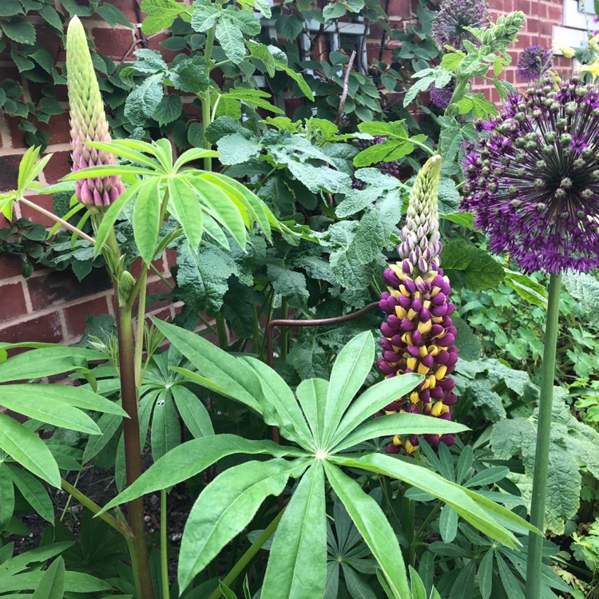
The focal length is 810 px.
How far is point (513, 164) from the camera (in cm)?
92.3
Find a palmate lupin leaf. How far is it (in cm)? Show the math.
Position in the image: (184, 196)
Edges: (69, 174), (291, 232)
Size in the image = √((291 - 69)² + (232 - 174)²) = 229 px
True size ≈ 19.7 cm
Depth = focal length × true size / size in the image = 810 × 19.7 / 229 = 69.7 cm
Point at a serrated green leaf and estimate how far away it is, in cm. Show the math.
Position in the image: (204, 276)
Edges: (199, 247), (210, 312)
Size in the image = √((210 - 199)² + (312 - 247)²) = 66 px
True size ≈ 8.2 cm
Depth = focal length × true size / size in the image = 810 × 8.2 / 66 = 100.6 cm
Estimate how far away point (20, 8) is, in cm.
128.0
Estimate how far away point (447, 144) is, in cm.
130.6
